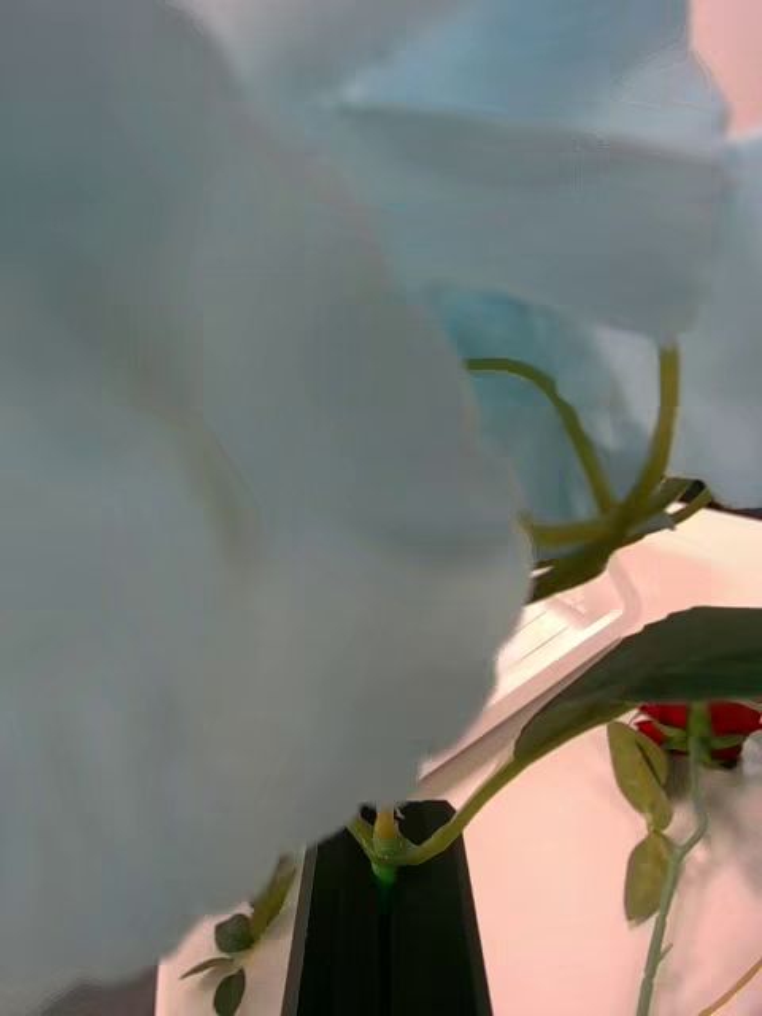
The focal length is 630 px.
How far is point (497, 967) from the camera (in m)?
0.398
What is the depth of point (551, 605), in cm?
70.7
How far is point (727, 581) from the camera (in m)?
0.598
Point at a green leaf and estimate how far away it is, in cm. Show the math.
Location: (650, 865)
Endpoints: (637, 919), (654, 832)
Span in pixels = √((654 − 637)² + (919 − 832)²) = 89 px
Real span ≈ 5.7 cm
Depth = focal length × real span / span in pixels = 630 × 5.7 / 89 = 40.3 cm
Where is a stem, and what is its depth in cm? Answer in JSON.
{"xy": [694, 746], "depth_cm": 43.5}
